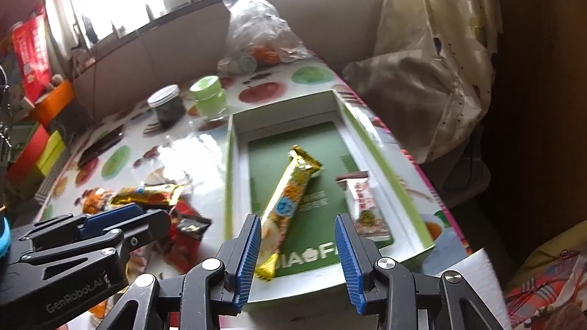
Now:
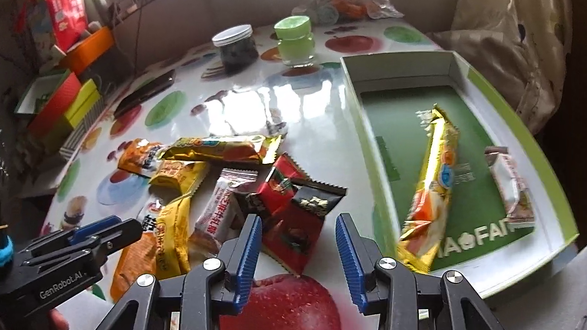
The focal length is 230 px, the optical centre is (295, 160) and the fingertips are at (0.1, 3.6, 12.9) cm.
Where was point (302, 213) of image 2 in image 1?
[183, 236]
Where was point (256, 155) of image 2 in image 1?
[166, 199]
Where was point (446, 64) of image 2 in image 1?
[327, 102]
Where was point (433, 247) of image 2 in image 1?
[270, 260]
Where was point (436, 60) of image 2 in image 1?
[317, 101]
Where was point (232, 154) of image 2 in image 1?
[153, 199]
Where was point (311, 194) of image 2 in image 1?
[189, 224]
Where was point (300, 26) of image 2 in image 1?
[210, 87]
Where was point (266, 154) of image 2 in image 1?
[172, 198]
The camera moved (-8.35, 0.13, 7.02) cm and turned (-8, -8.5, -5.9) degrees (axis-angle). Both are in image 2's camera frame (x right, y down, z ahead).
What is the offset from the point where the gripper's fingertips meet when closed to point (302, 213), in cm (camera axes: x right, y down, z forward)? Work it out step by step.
Same point in image 1: (183, 236)
Lens distortion: too large to triangulate
Depth by eye ≈ 13.5 cm
Right of the camera = (x - centre x) · depth / focal length = (302 - 295) · 13.5 / 230 = 0.4 cm
Down from the camera = (y - centre y) · depth / focal length = (213 - 160) · 13.5 / 230 = 3.1 cm
From the fingertips = (right, down, depth) - fingertips = (0.4, 3.1, 13.5) - (0.1, 3.6, 12.9) = (0.3, -0.5, 0.6) cm
Between the fingers? maybe
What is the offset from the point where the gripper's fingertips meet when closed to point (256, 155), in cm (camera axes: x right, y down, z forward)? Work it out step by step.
Same point in image 1: (166, 199)
Lens distortion: too large to triangulate
Depth by eye ≈ 18.4 cm
Right of the camera = (x - centre x) · depth / focal length = (256 - 295) · 18.4 / 230 = -3.1 cm
Down from the camera = (y - centre y) · depth / focal length = (155 - 160) · 18.4 / 230 = -0.4 cm
From the fingertips = (right, down, depth) - fingertips = (-3.1, -0.4, 18.4) - (0.1, 3.6, 12.9) = (-3.2, -4.0, 5.5) cm
Between the fingers? no
